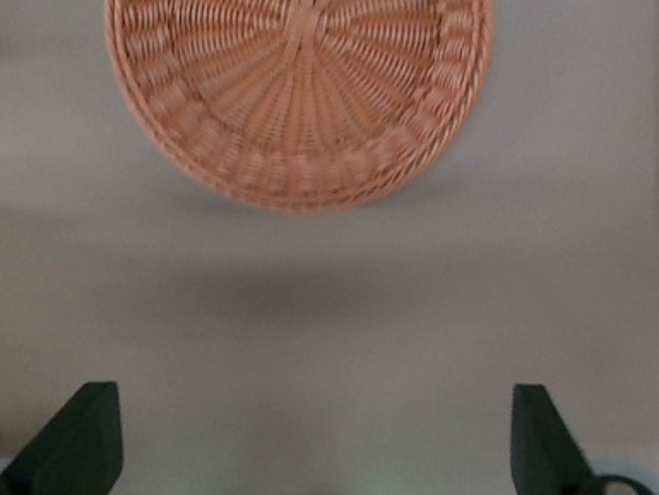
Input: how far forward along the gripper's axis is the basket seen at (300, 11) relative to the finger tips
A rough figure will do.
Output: about 16 inches
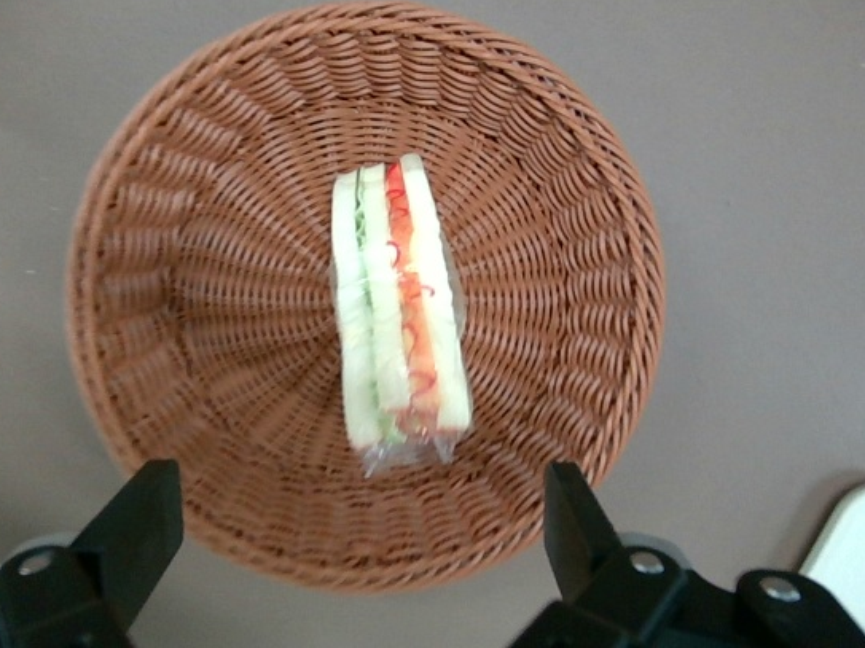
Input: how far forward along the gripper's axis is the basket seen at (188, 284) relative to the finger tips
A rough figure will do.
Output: about 7 inches
